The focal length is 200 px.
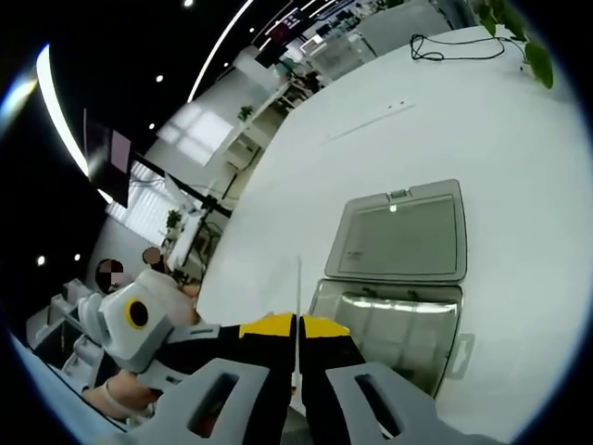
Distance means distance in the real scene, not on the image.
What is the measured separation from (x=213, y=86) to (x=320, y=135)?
5.739 metres

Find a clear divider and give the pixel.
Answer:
[299, 284]

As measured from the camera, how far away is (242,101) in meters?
4.660

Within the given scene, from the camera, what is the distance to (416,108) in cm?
29.4

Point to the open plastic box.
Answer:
(435,370)

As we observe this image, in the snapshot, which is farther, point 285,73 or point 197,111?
point 197,111

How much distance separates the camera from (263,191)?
65.8cm

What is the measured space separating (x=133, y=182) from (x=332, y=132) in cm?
500.1

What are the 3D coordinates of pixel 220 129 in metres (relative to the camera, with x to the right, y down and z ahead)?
(-2.040, -2.571, 4.448)

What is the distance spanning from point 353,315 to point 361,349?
0.146ft

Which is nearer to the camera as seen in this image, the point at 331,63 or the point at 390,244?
the point at 390,244

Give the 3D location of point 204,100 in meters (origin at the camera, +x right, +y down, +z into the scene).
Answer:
(-2.546, -3.453, 4.124)

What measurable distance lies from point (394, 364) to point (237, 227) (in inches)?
24.48

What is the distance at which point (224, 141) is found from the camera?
4.535 m

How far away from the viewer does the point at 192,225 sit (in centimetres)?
88.5

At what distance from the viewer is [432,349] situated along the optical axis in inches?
5.02

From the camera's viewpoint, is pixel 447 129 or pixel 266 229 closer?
pixel 447 129

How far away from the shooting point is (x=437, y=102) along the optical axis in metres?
0.255

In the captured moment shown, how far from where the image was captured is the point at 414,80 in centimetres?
33.7
